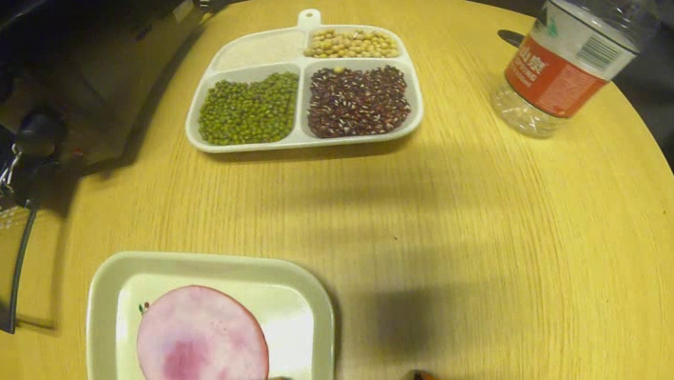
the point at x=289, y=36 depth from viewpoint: 24 cm
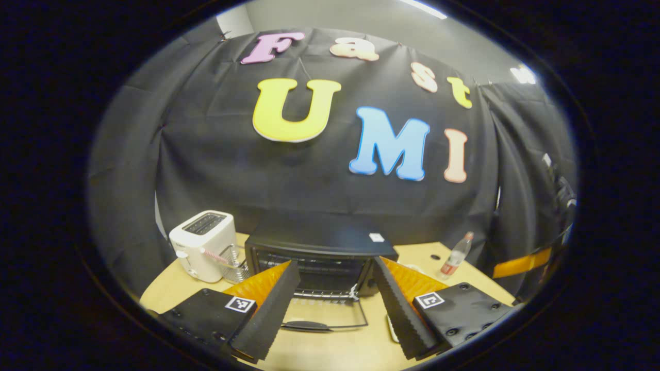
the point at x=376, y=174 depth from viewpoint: 65 cm
